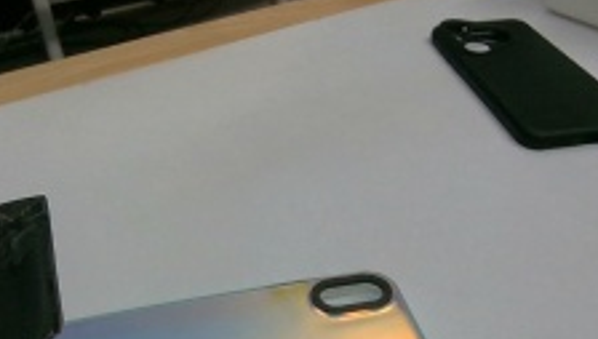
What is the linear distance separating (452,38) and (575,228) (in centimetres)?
19.9

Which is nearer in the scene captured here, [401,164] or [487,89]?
[401,164]

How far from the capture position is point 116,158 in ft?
1.081

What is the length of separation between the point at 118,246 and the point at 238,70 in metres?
0.188

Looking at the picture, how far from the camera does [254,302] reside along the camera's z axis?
0.241 metres

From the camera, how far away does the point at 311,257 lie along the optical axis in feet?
0.870

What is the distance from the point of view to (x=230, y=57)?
436 millimetres

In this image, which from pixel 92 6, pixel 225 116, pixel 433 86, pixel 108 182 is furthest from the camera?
pixel 92 6

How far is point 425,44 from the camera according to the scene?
45.2cm

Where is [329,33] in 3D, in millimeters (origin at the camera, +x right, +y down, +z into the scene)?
(24, -108, 470)

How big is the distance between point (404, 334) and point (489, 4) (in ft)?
1.252

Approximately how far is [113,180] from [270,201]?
0.291 ft

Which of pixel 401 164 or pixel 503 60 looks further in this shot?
pixel 503 60

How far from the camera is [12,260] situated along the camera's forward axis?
0.075 meters

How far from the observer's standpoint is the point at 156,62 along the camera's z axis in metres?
0.473

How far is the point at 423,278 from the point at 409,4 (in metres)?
0.334

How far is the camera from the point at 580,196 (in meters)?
0.300

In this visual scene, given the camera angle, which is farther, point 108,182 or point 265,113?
point 265,113

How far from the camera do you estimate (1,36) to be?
185.3cm

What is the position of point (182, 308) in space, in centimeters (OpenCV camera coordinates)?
(-4.9, 5.8, 23.8)

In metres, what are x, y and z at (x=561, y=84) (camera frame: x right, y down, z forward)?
(0.168, -0.054, 0.376)

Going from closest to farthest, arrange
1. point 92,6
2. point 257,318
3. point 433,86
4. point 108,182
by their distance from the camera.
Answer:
point 257,318 → point 108,182 → point 433,86 → point 92,6

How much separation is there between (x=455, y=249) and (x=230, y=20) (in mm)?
360
